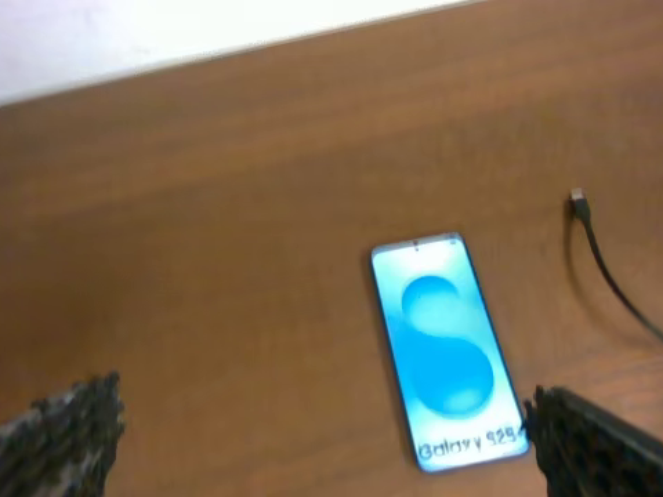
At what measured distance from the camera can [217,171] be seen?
40.9cm

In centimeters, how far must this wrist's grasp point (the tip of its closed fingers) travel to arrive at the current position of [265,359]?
24.6

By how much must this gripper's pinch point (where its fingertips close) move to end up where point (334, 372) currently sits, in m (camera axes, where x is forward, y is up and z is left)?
(0.228, -0.055, -0.003)

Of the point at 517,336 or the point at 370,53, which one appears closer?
the point at 517,336

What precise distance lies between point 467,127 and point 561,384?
23.3 cm

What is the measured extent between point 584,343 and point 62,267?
41.7 cm

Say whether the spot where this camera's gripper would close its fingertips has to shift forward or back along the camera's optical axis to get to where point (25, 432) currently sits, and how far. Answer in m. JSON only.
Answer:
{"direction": "back", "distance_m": 0.025}

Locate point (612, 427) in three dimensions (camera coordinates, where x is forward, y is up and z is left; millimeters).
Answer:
(76, -31, -48)

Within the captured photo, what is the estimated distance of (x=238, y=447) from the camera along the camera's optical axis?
0.306m

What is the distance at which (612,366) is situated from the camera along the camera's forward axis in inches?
12.26

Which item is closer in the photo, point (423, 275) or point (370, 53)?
point (423, 275)

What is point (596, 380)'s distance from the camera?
1.011 ft

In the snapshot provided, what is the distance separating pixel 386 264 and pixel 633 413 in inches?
7.70

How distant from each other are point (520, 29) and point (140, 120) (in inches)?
15.72

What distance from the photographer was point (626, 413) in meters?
0.298

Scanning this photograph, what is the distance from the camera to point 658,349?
314 mm

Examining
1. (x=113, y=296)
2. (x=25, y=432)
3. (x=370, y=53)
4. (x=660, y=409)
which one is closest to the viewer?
(x=25, y=432)

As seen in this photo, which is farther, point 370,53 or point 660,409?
point 370,53

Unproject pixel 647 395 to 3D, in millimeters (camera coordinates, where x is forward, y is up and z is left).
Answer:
(301, -100, -215)

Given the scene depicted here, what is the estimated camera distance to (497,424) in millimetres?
294

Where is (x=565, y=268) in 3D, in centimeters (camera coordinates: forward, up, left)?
(34.6, -1.6, -18.2)

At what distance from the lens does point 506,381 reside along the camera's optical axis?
305 mm

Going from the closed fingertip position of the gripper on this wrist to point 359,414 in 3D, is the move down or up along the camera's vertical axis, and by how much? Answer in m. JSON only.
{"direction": "down", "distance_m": 0.081}

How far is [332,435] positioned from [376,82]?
1.073ft

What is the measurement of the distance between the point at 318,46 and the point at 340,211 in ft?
0.671

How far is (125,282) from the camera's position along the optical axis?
0.367m

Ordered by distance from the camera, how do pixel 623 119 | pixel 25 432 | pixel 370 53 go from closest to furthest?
pixel 25 432, pixel 623 119, pixel 370 53
